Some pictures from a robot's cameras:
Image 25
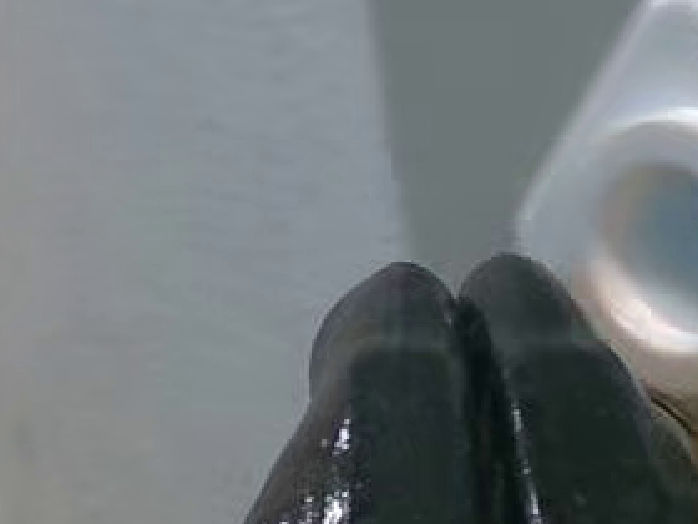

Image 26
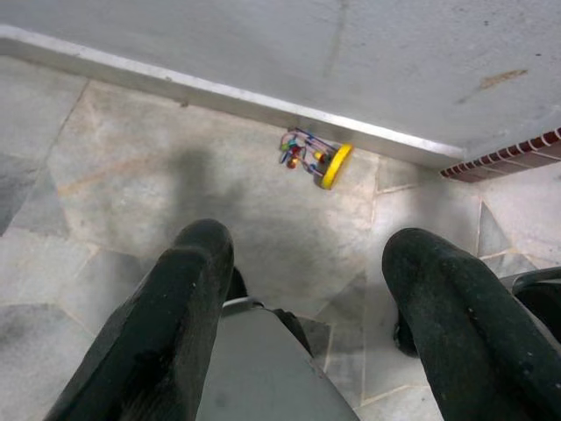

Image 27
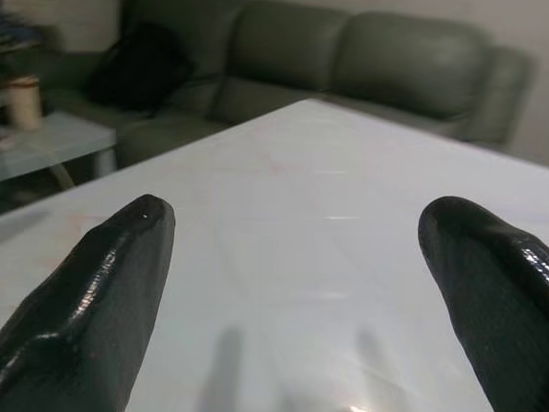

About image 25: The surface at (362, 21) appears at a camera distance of 15.3cm.
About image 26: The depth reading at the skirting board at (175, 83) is 58.1cm.
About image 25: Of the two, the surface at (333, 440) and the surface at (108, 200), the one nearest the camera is the surface at (333, 440).
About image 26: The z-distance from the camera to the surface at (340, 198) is 65.7cm.
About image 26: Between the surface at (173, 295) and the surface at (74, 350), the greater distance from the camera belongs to the surface at (74, 350).
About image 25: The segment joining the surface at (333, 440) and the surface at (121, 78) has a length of 18.3cm.
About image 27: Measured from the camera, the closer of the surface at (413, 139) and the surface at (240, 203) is the surface at (240, 203).
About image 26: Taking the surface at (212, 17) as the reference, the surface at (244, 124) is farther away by 25.6cm.
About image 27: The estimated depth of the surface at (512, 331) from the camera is 6.9cm.
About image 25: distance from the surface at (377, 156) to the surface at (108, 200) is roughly 12.0cm
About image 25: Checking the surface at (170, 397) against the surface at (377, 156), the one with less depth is the surface at (377, 156).
